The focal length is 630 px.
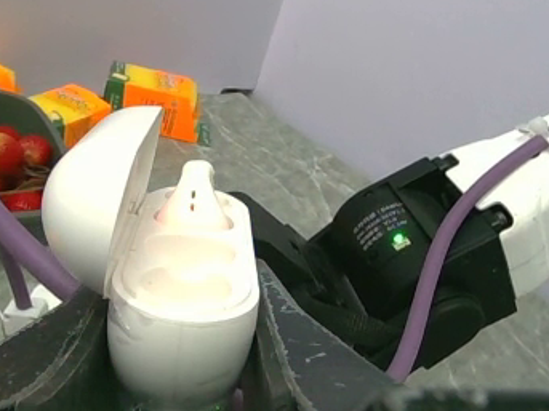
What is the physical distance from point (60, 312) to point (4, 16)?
76.3cm

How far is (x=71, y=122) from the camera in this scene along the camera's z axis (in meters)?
0.740

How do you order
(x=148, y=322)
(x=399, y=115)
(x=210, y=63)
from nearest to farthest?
(x=148, y=322) < (x=399, y=115) < (x=210, y=63)

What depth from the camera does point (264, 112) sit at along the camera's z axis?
1062mm

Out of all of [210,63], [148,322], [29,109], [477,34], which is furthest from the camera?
[210,63]

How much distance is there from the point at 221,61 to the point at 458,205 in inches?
32.60

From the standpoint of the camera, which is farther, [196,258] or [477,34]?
[477,34]

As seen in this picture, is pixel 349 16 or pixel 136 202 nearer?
pixel 136 202

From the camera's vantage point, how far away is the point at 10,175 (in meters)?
0.589

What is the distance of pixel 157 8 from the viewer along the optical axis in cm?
90.5

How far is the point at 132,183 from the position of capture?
0.324 feet

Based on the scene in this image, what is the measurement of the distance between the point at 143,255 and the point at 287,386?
0.126 feet

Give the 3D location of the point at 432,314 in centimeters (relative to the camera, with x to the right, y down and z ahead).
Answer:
(6.7, 4.6, 27.4)

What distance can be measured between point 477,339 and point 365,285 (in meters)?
0.469

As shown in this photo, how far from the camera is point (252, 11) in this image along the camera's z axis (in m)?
1.036

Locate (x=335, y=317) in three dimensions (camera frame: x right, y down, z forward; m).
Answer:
(0.026, 0.049, 0.278)

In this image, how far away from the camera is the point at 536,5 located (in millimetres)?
801

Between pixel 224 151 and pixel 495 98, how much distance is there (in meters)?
0.373

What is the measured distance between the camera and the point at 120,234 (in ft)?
0.321

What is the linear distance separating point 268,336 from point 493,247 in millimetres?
203

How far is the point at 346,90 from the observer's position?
1.015 metres

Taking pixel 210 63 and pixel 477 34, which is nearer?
pixel 477 34

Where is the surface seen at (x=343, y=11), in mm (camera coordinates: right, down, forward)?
(106, -304, 988)
